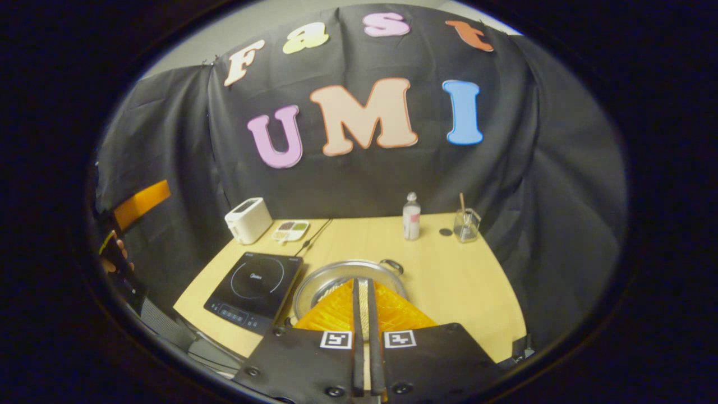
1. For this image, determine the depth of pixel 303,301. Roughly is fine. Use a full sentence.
The depth of pixel 303,301 is 40 centimeters.
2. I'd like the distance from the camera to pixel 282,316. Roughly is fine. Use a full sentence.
Pixel 282,316 is at a depth of 38 centimeters.
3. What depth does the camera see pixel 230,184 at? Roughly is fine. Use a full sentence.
Seen from the camera, pixel 230,184 lies at a depth of 83 centimeters.
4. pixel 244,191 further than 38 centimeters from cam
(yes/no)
yes
